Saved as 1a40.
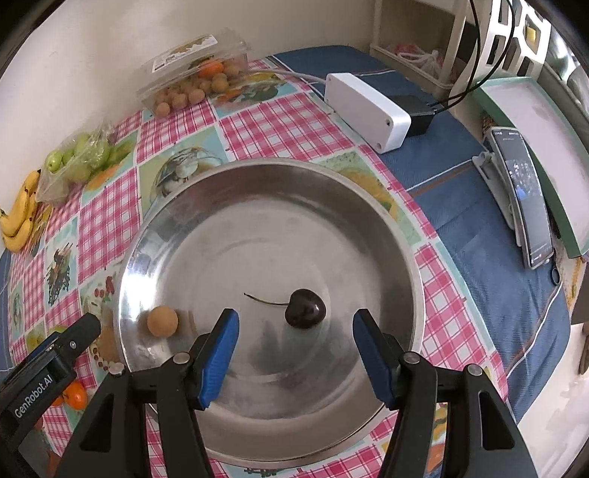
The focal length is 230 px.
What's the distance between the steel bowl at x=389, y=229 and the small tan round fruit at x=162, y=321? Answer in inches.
Around 7.1 in

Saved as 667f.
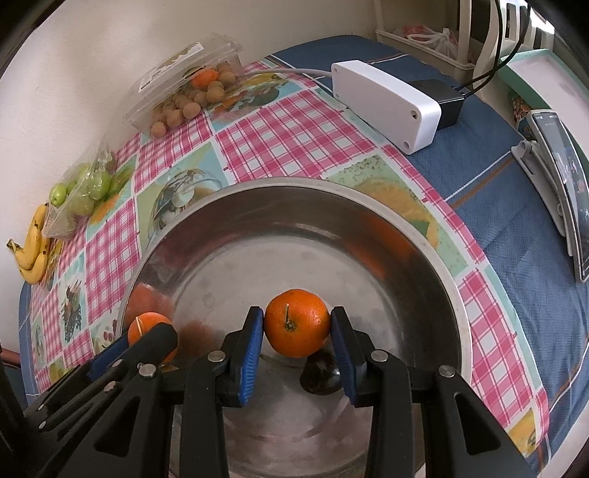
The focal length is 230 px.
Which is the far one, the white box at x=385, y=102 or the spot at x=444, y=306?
The white box at x=385, y=102

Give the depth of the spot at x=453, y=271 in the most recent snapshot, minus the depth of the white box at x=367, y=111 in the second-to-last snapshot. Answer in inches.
-3.1 in

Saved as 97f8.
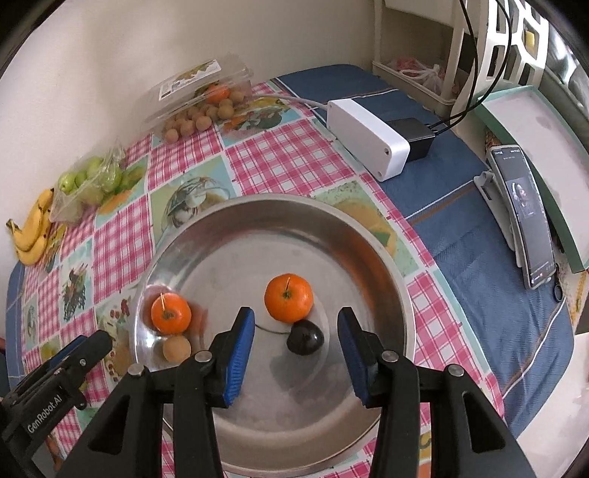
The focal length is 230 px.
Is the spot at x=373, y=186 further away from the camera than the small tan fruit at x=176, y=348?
Yes

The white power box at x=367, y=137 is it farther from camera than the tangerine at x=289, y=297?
Yes

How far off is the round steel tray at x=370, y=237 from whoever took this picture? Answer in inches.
Around 6.6 in

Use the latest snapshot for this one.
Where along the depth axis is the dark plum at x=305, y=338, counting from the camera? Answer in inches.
Around 6.0 in

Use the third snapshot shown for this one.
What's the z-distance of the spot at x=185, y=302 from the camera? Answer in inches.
Around 7.1 in

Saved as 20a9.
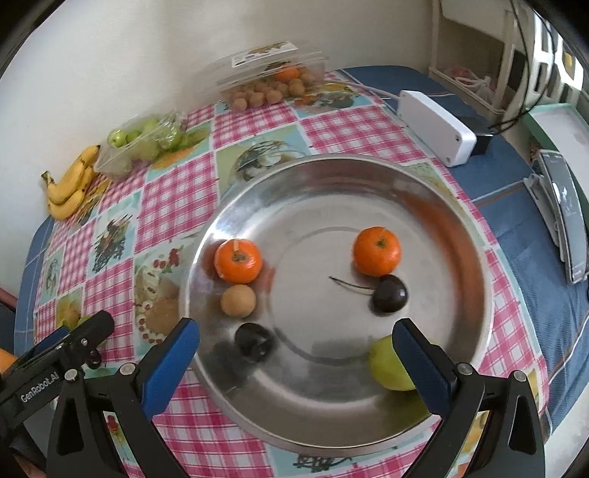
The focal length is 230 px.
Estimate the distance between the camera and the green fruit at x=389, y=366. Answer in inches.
Around 4.4 in

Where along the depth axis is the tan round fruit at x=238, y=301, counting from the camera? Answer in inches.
Around 6.3 in

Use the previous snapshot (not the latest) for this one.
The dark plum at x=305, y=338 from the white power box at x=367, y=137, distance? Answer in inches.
Around 7.9 in

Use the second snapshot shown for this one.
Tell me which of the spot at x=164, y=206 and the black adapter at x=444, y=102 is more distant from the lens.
The spot at x=164, y=206

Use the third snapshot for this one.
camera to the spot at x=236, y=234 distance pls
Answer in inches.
Around 8.3 in

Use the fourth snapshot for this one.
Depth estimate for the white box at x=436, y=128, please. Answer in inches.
Around 8.1 in

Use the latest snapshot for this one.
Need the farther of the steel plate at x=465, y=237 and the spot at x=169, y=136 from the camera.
The spot at x=169, y=136

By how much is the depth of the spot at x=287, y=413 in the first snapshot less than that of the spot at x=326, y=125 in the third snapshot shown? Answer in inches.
5.7 in

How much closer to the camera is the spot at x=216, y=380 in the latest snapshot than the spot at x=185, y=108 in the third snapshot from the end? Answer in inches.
5.3 in

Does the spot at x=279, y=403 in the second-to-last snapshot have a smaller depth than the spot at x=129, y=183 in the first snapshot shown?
Yes

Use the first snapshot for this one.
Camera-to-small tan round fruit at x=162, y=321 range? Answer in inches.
Around 5.8 in

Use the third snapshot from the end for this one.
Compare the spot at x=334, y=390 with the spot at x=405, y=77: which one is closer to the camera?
The spot at x=334, y=390

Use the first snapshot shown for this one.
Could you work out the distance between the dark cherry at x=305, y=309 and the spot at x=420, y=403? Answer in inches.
Around 4.1 in

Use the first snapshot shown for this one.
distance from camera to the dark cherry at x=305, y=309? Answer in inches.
Around 5.7 in

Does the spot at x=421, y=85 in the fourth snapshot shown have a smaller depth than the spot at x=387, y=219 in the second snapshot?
No

